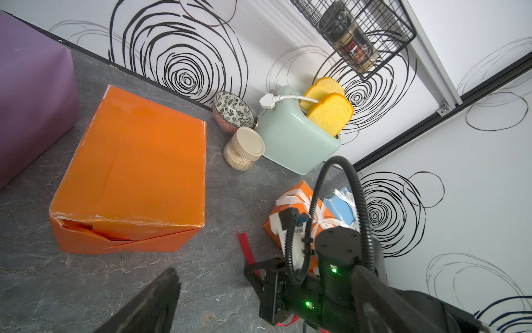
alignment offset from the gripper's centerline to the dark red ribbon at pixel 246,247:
Left 3.6 cm and down 21.4 cm.
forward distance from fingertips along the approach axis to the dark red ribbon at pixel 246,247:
20.4 cm.
